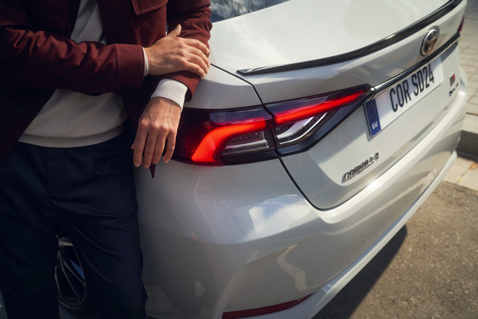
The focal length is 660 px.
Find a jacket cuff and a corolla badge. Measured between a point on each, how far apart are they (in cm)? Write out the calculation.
Jacket cuff: at (129, 68), depth ≈ 165.0 cm
Corolla badge: at (360, 167), depth ≈ 189.4 cm
Gap across the image ≈ 67.0 cm
Depth gap = 189.4 - 165.0 = 24.4 cm
Total distance = sqrt(gap across the image^2 + depth gap^2) = sqrt(67.0^2 + 24.4^2) = 71.3 cm
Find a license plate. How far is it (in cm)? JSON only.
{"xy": [403, 96], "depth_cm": 199.8}
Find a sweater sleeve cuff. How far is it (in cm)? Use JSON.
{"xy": [171, 91], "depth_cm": 168.4}
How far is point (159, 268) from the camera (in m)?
1.898
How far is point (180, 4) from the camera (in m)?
1.872
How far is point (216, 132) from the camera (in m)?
1.716
